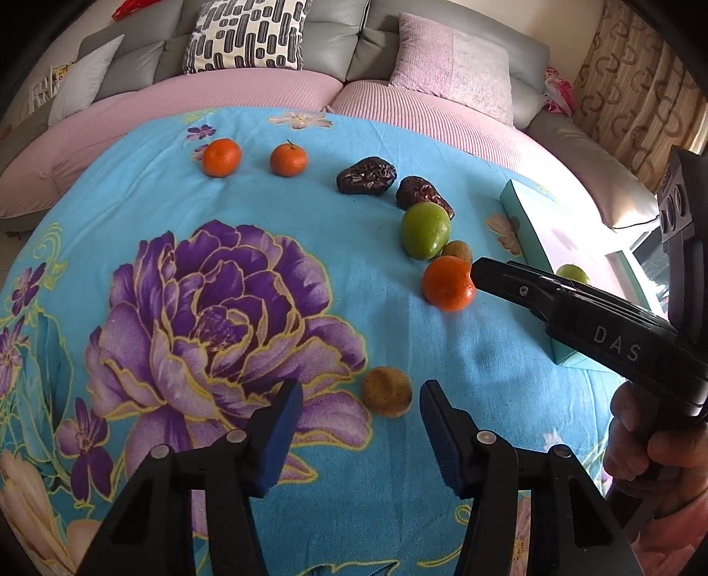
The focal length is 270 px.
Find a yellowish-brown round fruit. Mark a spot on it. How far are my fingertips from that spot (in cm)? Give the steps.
Where the fingertips would meet: pixel (358, 383), depth: about 13.1 cm
Yellowish-brown round fruit: pixel (387, 391), depth: about 12.0 cm
Forward = object depth - fingertip depth = 12.0 - 13.1 = -1.1 cm
Right of the fingertips: about 1.3 cm
Down from the fingertips: about 0.1 cm
Straight-line distance = sqrt(forward^2 + right^2 + down^2) = sqrt((-1.1)^2 + 1.3^2 + 0.1^2) = 1.7 cm
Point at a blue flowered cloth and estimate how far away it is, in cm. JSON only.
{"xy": [158, 305], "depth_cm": 12.8}
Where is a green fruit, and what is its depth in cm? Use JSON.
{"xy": [426, 224], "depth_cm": 17.9}
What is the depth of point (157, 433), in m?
0.096
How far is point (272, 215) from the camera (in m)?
0.187
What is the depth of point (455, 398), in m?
0.141
